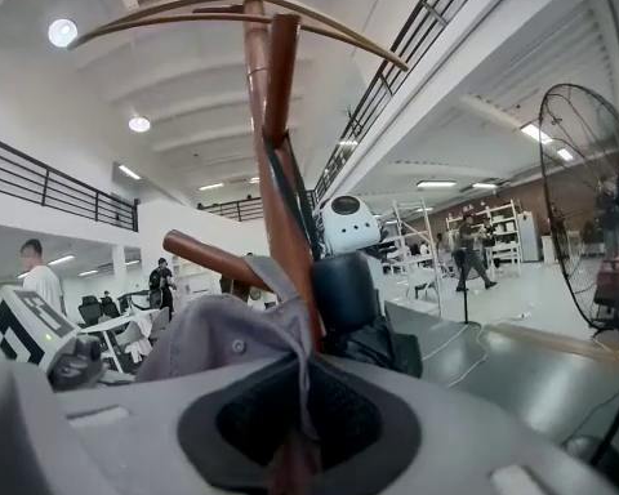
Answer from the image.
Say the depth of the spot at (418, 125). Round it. Depth: 189 centimetres.
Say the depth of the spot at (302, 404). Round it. Depth: 9 centimetres.
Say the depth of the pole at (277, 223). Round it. Depth: 13 centimetres.
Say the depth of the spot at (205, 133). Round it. Depth: 491 centimetres.
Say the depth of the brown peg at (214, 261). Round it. Depth: 13 centimetres.
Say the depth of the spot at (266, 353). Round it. Depth: 10 centimetres.
